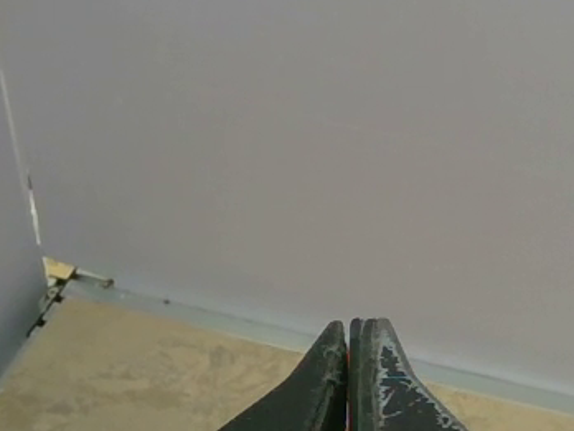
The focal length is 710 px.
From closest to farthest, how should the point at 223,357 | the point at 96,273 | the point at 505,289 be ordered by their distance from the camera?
1. the point at 505,289
2. the point at 223,357
3. the point at 96,273

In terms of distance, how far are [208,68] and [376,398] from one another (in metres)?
0.422

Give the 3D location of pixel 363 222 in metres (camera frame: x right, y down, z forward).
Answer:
(0.060, 0.005, 0.543)

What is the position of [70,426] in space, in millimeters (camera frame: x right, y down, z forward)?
(-158, 157, 555)

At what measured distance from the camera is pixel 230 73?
494 mm

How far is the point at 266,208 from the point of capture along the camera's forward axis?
0.562 m

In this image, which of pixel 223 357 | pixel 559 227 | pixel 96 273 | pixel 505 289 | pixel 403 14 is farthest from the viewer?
pixel 96 273

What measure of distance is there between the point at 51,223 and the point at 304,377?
574 millimetres

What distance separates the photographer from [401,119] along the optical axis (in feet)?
1.563

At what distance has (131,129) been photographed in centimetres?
55.3

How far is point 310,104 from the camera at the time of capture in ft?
1.610

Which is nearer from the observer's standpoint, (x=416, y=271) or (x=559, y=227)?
(x=559, y=227)

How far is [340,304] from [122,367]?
183 mm

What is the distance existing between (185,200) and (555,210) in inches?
11.29

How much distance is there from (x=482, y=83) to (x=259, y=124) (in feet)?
0.532

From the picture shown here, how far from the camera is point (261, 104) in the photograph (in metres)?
0.503

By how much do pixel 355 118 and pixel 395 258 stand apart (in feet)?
0.423

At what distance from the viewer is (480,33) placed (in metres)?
0.421

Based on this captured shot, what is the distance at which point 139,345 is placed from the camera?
0.614m

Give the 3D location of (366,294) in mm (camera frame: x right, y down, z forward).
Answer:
(68, 66, 592)

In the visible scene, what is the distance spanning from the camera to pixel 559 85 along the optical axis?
0.425 m

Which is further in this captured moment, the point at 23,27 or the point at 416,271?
the point at 416,271

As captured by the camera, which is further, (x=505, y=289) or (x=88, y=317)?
(x=88, y=317)
